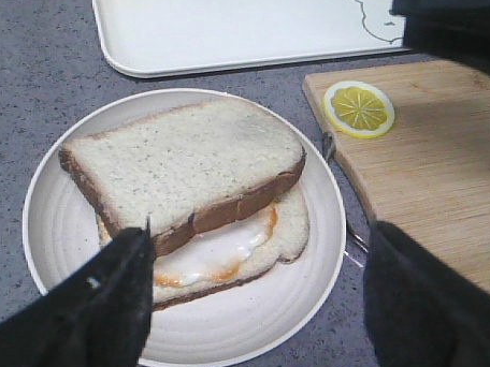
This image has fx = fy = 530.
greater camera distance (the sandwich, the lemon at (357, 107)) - The lemon.
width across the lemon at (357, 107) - 5.8 cm.
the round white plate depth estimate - 31.1 cm.
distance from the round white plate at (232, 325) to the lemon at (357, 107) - 19.8 cm.
